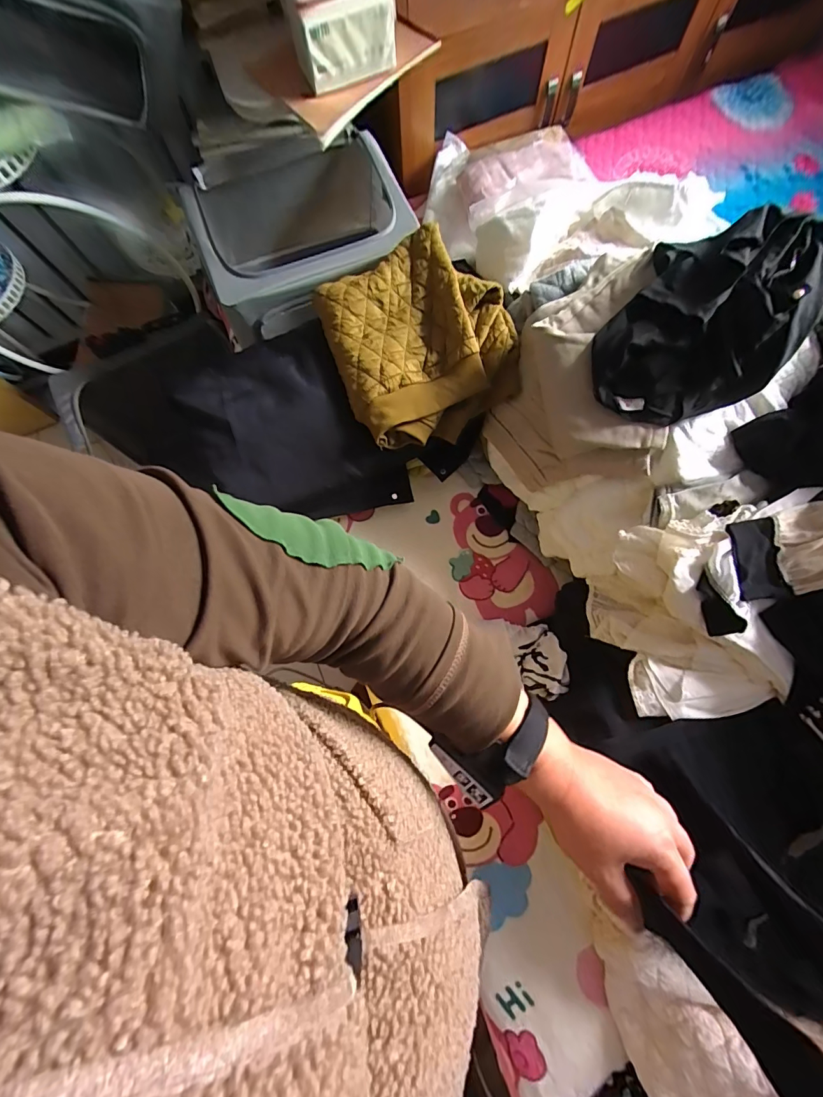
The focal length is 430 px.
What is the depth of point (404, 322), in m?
0.68
